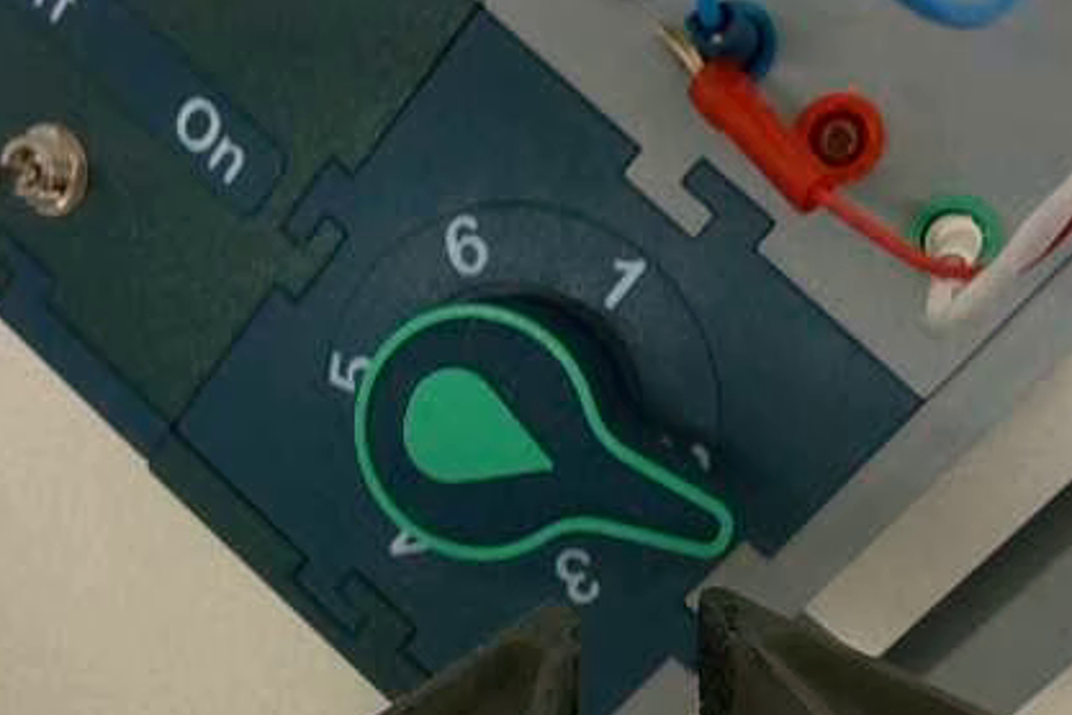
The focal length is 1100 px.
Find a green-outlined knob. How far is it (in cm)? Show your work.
Position in the image: (502, 466)
Endpoints: (542, 316), (545, 542)
Size in pixels = sqrt((545 - 542)^2 + (542 - 316)^2) = 226 px
Physical size ≈ 3.9 cm
Distance = focal length * physical size / size in pixels = 1100 * 3.9 / 226 = 19.0 cm
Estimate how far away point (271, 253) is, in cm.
20.9
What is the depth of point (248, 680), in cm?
33.9
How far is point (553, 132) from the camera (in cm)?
19.1
